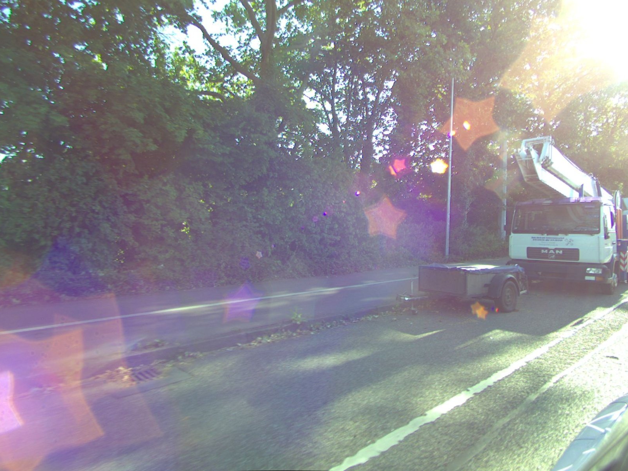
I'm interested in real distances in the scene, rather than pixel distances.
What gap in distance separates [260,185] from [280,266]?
233 centimetres

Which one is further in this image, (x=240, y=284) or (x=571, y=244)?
(x=571, y=244)

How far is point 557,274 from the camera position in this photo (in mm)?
10760

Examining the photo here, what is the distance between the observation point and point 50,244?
22.6 feet

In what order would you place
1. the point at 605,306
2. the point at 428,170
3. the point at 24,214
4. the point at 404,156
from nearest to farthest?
the point at 24,214 < the point at 605,306 < the point at 428,170 < the point at 404,156

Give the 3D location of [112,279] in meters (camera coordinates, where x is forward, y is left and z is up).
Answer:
(7.23, 3.87, -0.81)

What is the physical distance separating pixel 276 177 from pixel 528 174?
6.37m

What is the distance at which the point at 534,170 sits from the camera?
32.1ft

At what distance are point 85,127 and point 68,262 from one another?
8.23 feet

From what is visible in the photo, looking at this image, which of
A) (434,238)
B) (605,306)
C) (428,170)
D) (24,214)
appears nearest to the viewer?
(24,214)

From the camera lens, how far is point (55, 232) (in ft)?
22.2

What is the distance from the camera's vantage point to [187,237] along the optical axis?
9.10m

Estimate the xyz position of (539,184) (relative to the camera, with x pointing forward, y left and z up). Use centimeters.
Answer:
(1013, -561, 123)

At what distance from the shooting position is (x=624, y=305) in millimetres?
8450

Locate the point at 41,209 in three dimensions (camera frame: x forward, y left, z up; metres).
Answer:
(6.70, 4.91, 0.46)

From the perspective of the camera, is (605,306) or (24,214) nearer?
(24,214)

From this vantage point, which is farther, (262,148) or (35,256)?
(262,148)

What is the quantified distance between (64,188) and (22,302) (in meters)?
2.08

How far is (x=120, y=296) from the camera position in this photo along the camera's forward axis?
702 centimetres

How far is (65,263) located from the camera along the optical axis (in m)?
6.82

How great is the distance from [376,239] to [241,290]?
22.9 ft

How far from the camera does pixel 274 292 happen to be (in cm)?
817

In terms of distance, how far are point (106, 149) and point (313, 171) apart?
593 cm
